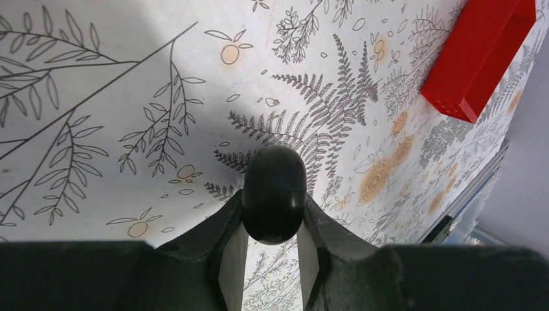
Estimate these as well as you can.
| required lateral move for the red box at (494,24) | right |
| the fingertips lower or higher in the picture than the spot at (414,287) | higher |
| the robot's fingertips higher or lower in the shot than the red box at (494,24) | lower |
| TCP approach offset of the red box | 12 centimeters |
